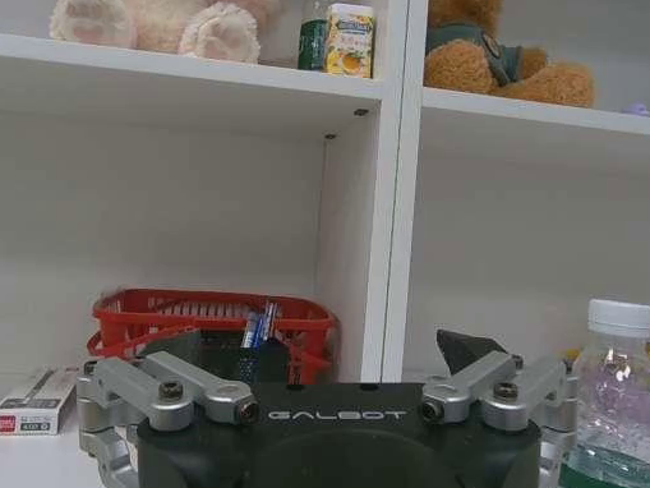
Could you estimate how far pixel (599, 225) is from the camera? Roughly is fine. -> 773 mm.
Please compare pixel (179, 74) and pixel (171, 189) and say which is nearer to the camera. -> Pixel (179, 74).
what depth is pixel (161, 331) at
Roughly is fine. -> 465 mm.
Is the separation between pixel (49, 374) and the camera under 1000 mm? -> Yes.
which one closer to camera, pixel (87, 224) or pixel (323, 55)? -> Pixel (323, 55).
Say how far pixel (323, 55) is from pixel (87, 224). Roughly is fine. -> 360 mm.
